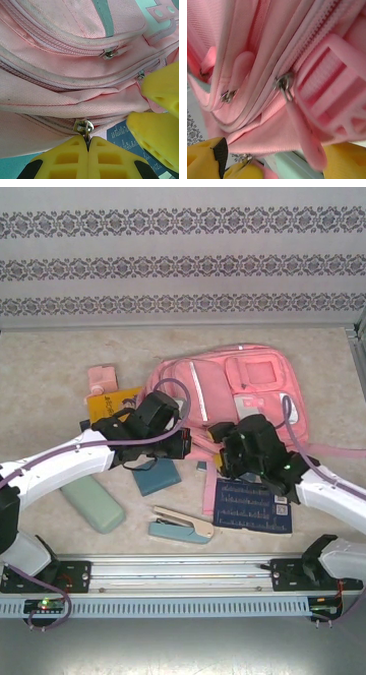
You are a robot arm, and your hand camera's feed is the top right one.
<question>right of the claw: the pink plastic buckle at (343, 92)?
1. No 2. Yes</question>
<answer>2.</answer>
